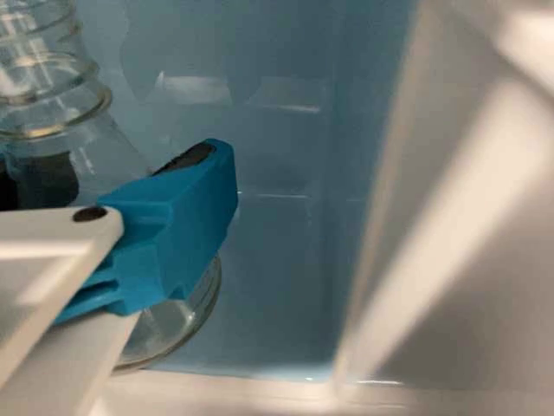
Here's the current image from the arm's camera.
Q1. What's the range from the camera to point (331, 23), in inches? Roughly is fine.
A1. 7 in

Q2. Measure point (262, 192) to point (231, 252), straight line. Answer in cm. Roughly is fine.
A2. 5 cm

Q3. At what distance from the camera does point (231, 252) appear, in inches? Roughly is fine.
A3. 9 in

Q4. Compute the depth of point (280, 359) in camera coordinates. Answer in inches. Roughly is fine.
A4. 7 in

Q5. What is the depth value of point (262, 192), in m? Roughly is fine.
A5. 0.25 m

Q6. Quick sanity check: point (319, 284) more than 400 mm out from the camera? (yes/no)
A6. No

